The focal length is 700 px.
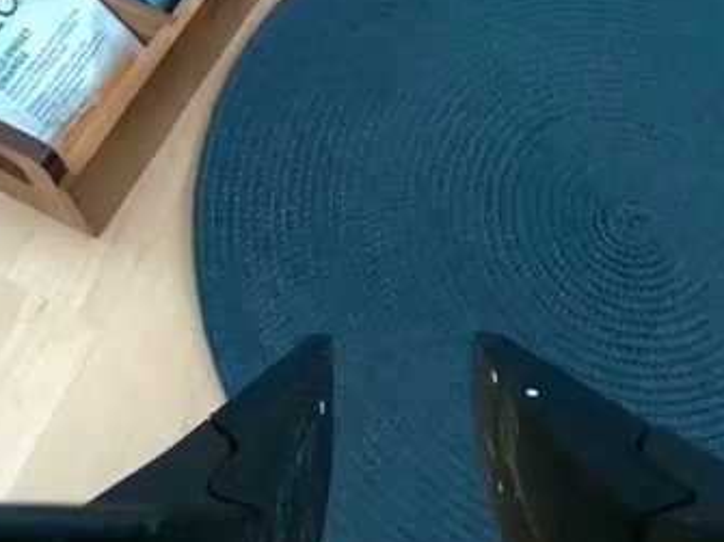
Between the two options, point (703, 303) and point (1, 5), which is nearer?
point (1, 5)

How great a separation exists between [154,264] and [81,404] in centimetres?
6.3

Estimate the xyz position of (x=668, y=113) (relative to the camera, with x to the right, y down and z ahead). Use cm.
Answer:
(14.5, -7.5, 33.9)

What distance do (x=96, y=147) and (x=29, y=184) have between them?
32mm

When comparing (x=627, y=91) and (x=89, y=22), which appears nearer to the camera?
(x=89, y=22)

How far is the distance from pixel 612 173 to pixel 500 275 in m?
0.075

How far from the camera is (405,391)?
282 mm

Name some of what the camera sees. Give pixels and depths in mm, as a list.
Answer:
- white sachet (20,39): 238 mm

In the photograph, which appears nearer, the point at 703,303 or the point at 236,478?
the point at 236,478

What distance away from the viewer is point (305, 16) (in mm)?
333

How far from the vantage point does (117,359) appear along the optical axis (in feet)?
0.896

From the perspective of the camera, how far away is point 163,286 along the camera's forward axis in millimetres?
285

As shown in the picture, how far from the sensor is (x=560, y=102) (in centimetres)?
33.5

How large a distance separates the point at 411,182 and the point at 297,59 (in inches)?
3.18

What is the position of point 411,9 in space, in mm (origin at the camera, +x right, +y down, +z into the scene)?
(24, -129, 342)

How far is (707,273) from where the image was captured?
31.5 centimetres

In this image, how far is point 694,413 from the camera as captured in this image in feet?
0.968

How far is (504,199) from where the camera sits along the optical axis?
31.5cm
